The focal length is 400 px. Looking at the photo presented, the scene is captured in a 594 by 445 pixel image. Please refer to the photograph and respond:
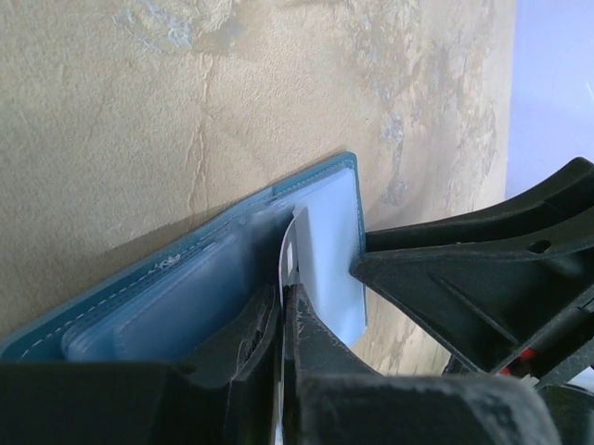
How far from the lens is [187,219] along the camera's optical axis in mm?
126

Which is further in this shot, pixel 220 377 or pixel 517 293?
pixel 517 293

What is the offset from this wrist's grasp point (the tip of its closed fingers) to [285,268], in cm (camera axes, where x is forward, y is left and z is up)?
(0.5, 0.0, 0.9)

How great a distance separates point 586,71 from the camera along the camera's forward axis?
46.4 cm

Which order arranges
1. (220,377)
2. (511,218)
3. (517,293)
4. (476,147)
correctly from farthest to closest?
(476,147) > (511,218) > (517,293) > (220,377)

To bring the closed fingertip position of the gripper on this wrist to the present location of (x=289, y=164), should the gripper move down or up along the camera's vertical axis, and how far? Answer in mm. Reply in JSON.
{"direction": "up", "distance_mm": 50}

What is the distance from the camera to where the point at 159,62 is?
0.365ft

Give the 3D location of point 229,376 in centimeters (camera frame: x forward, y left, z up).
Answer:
(6.8, 1.1, -2.6)

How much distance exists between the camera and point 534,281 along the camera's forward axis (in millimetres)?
168

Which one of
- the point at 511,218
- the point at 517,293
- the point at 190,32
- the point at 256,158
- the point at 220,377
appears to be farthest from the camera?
the point at 511,218

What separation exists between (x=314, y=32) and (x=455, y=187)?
9.40 inches

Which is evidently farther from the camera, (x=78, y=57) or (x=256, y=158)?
(x=256, y=158)

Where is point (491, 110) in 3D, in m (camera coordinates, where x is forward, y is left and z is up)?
(0.426, -0.210, 0.121)

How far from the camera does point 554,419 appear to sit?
0.353m

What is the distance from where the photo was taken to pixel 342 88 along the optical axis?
7.32 inches

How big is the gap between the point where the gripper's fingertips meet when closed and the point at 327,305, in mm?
47

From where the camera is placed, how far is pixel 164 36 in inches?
4.38

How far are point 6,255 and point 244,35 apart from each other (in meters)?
0.096

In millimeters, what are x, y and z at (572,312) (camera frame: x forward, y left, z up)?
(160, -113, -37)

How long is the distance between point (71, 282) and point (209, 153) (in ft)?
0.181

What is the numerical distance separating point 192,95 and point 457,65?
0.868 feet

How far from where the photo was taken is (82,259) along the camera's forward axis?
0.102 m

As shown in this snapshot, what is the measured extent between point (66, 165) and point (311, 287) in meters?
0.111

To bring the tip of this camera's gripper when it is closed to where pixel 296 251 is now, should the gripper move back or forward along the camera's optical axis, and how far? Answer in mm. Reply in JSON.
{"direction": "forward", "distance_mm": 20}

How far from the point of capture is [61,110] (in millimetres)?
93

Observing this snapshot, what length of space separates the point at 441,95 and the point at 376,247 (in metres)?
0.152

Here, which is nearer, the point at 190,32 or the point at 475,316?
the point at 190,32
